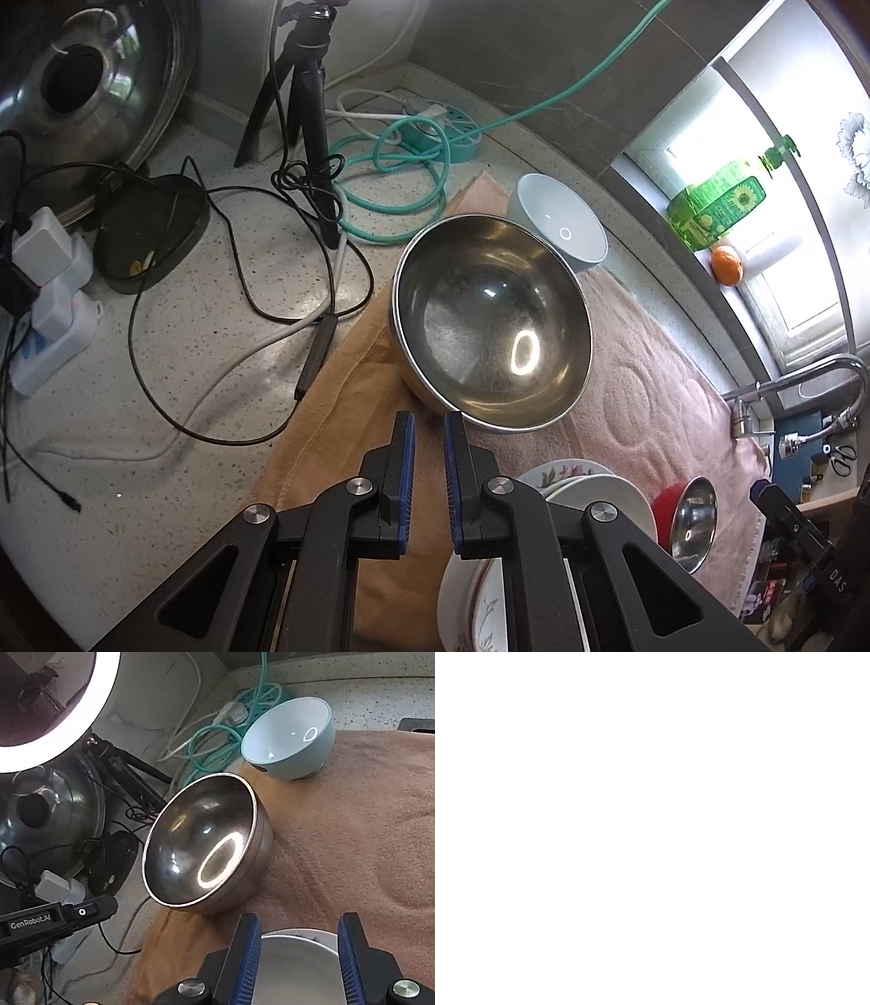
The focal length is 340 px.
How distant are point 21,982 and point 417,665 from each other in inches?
22.79

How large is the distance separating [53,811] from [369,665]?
62.0 cm

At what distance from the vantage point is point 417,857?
0.820 feet

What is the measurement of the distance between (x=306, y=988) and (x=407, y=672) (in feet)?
1.46

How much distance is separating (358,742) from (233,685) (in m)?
0.40

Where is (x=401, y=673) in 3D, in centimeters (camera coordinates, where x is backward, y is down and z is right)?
(-41.9, -23.6, 25.9)

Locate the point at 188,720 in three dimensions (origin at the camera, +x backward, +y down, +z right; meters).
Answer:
(-0.641, -0.205, -0.063)

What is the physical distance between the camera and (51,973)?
0.57 metres

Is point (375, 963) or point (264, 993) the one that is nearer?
point (375, 963)

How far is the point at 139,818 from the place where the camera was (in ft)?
1.64

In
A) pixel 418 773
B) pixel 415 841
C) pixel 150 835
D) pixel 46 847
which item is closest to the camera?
pixel 415 841

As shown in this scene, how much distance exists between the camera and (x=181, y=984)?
3.24 inches

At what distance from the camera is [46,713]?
0.42 meters

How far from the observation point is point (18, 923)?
0.20 m

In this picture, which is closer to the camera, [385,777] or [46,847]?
[385,777]

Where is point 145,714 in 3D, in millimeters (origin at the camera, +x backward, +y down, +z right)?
(-586, -200, -136)

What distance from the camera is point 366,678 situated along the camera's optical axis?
18.58 inches

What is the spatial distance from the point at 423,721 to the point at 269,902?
0.957 feet

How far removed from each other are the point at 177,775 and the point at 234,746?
0.14m

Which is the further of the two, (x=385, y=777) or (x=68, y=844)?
(x=68, y=844)

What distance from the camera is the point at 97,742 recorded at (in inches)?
17.88

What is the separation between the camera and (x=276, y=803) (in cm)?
38.8

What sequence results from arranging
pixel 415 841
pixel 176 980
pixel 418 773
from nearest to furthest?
pixel 415 841 → pixel 418 773 → pixel 176 980
